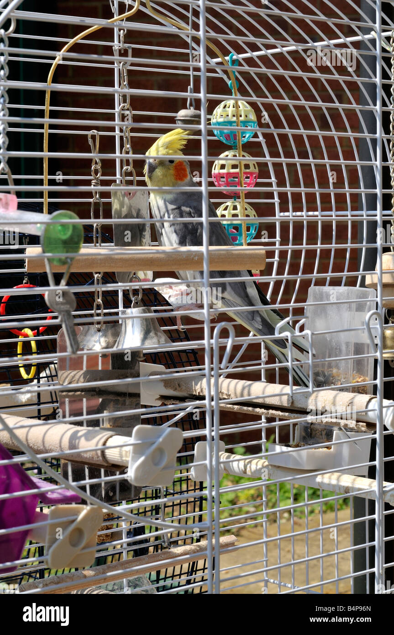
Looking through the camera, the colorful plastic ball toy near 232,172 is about 110.4 cm away.
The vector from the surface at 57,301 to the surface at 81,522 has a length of 16.0 cm.
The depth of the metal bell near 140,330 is 88.0 cm.
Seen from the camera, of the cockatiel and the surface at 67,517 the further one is the cockatiel.
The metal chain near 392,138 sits 94.6 cm from the camera.
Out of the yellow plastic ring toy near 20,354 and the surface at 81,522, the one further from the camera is the yellow plastic ring toy near 20,354.
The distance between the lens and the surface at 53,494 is 76.9 cm.
